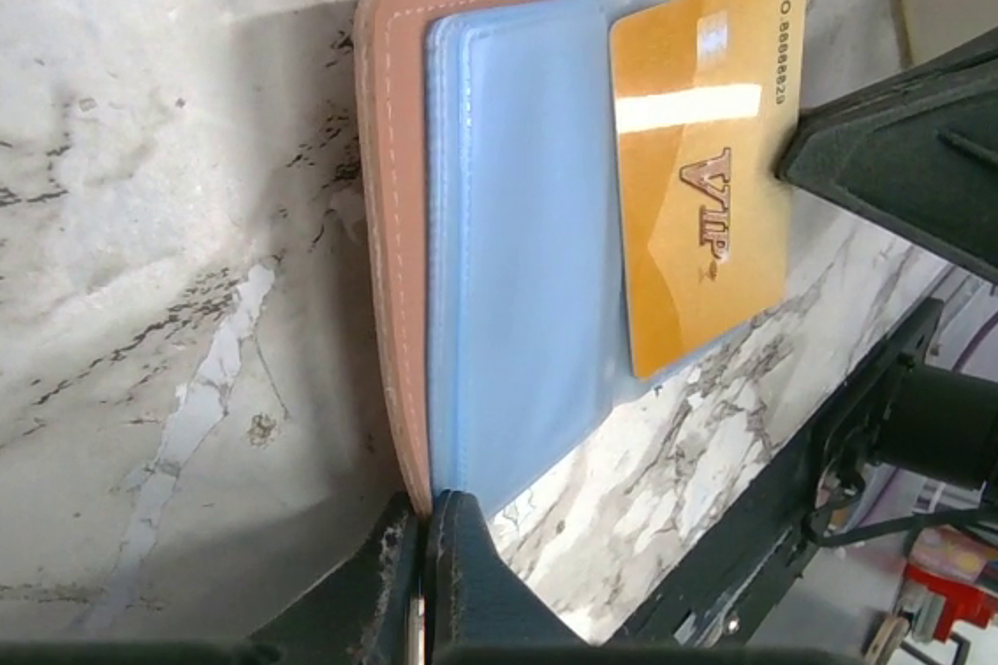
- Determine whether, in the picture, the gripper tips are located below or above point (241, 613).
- Above
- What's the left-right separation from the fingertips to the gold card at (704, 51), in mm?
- 56 mm to the right
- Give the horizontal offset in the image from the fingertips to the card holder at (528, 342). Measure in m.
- 0.018 m to the right
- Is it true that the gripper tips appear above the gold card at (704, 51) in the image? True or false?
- False
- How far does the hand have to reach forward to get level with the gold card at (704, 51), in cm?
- 7.6 cm
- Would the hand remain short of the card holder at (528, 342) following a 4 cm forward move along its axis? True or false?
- False
